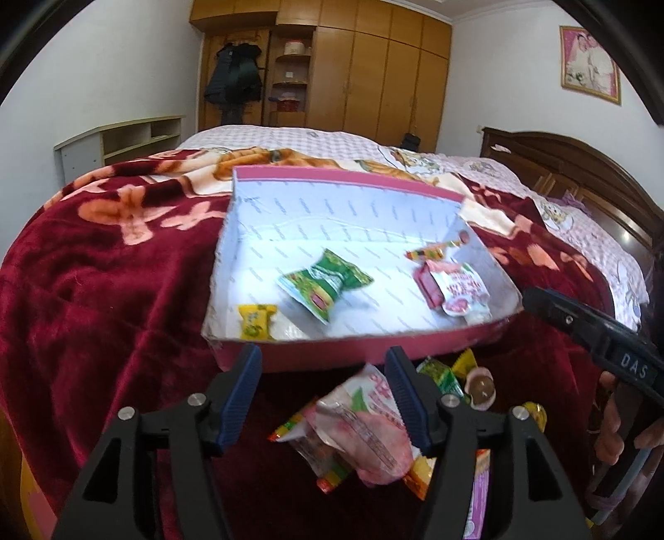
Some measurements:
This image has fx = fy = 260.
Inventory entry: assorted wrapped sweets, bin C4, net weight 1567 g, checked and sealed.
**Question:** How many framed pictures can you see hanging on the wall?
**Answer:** Just one

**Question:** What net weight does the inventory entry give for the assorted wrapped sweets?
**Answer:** 1567 g

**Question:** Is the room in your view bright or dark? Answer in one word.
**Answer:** Bright

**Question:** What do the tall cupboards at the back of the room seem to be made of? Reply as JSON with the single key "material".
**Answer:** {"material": "wood"}

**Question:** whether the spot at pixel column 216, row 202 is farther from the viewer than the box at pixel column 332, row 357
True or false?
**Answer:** True.

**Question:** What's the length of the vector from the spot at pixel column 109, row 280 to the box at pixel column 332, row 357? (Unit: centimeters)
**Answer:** 21.4 cm.

